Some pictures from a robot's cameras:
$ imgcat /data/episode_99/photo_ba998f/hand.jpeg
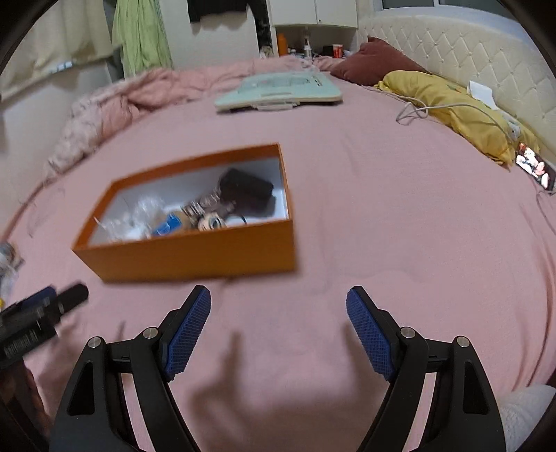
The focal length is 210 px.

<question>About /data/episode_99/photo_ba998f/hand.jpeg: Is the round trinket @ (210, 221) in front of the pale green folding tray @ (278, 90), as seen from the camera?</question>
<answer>Yes</answer>
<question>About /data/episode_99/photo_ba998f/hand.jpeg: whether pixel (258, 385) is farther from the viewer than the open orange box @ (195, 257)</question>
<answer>No</answer>
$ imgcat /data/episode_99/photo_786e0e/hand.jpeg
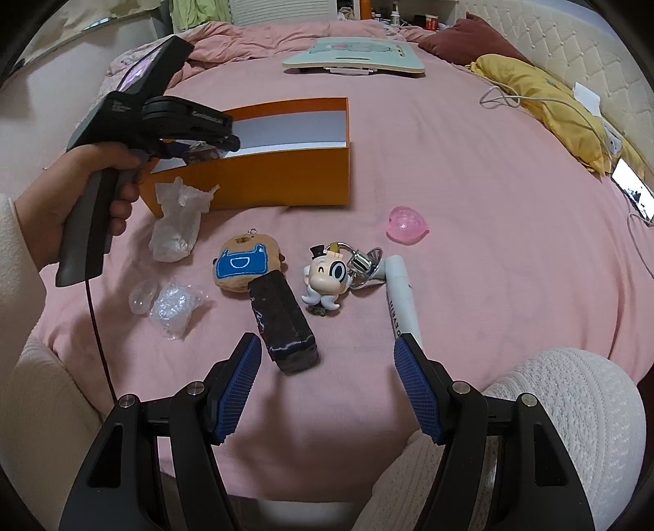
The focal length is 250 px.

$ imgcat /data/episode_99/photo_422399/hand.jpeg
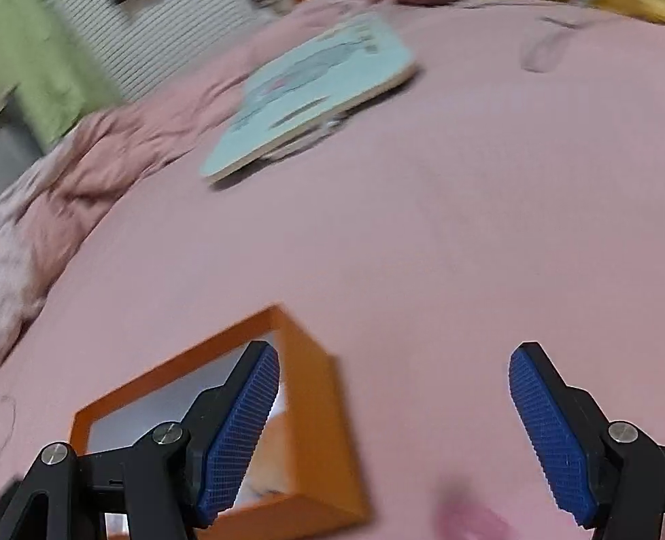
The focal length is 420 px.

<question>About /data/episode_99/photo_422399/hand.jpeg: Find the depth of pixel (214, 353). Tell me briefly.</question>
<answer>I'd say 28.2 centimetres.</answer>
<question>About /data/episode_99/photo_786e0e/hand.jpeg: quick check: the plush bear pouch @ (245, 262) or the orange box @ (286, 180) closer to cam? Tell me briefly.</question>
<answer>That's the plush bear pouch.</answer>
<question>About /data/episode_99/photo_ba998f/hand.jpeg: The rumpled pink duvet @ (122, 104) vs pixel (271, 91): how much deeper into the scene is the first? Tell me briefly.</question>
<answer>About 13.0 centimetres further away.</answer>
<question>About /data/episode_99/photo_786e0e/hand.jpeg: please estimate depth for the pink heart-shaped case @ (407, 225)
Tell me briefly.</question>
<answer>20.8 centimetres, roughly.</answer>
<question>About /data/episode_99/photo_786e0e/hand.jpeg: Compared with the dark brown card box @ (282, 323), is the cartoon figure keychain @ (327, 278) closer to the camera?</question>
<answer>No</answer>
